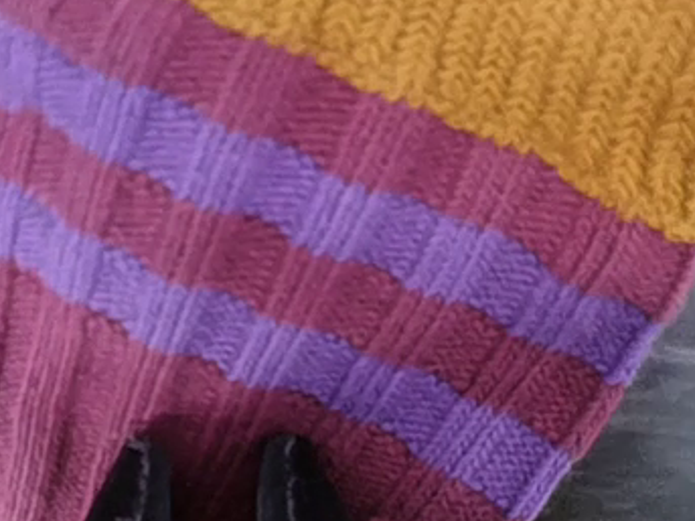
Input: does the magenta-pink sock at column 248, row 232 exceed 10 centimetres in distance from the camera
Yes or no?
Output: no
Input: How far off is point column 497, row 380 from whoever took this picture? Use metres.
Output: 0.077
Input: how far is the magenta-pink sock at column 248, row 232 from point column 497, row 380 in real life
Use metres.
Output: 0.032
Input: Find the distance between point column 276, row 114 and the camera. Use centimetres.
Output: 6.9
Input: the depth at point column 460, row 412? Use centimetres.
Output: 7.8
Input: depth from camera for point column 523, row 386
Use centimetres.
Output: 7.7
